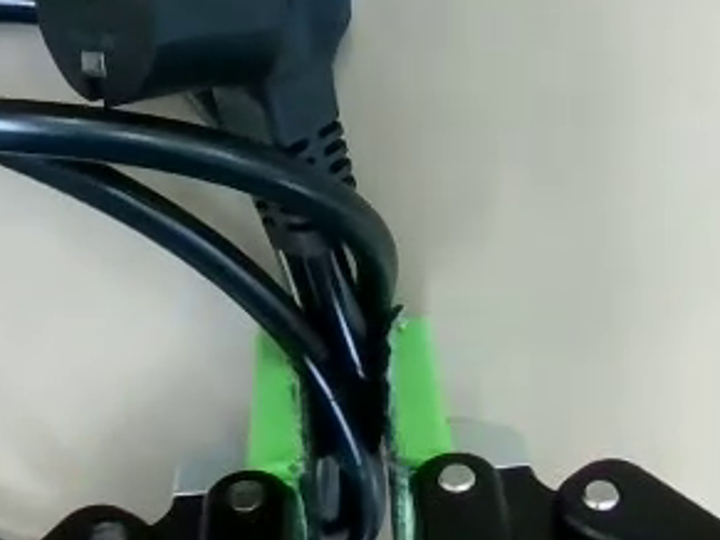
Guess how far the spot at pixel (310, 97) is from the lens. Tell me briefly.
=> About 4.7 in from the camera.
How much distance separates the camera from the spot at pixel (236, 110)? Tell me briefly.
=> Roughly 4.7 in.
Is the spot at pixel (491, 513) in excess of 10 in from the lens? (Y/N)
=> N
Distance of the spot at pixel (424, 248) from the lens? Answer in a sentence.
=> It's about 6.1 in away.
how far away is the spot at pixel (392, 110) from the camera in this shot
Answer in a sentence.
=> I'd say 5.6 in.
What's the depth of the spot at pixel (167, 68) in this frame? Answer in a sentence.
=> The spot at pixel (167, 68) sits about 4.0 in away.
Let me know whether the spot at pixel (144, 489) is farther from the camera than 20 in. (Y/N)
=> N
